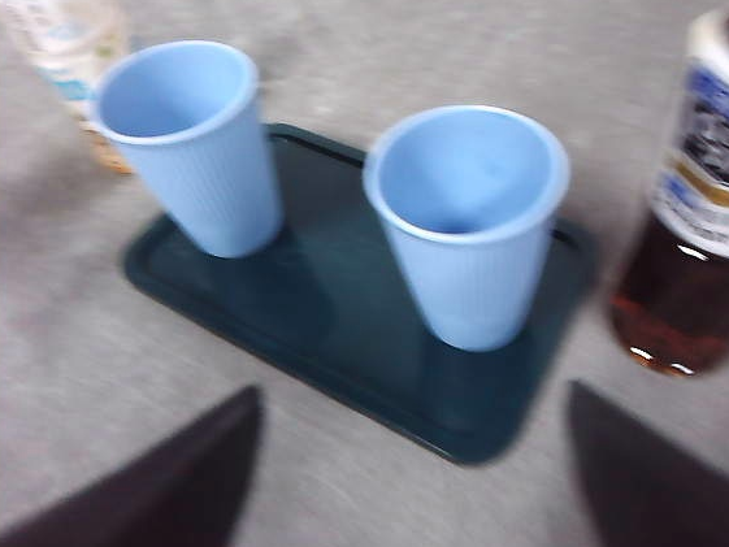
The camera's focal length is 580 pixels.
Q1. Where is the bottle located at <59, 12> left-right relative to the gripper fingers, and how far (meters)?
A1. Left 0.191 meters.

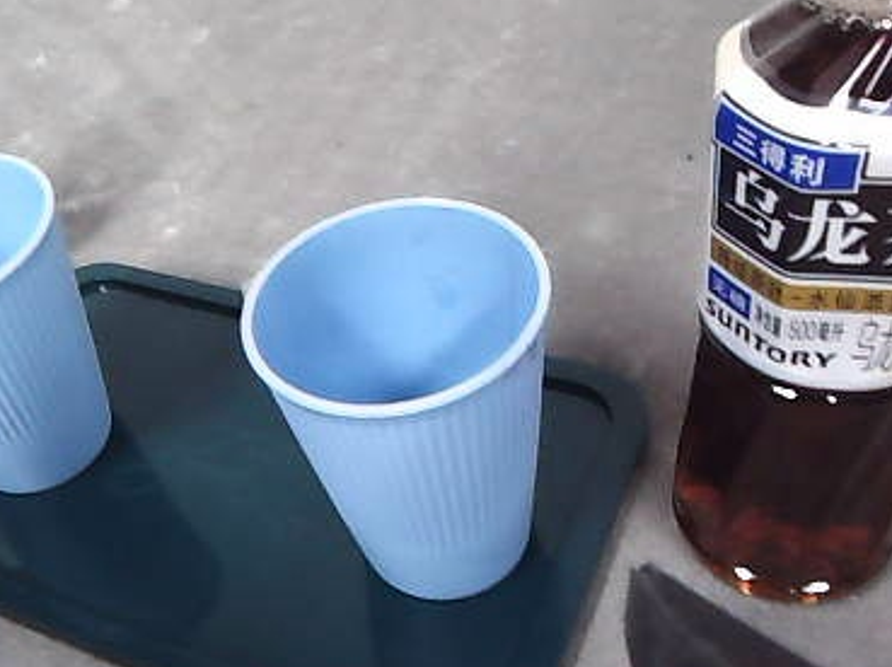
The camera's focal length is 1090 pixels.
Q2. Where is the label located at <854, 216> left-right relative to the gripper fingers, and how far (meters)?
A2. Right 0.110 meters.

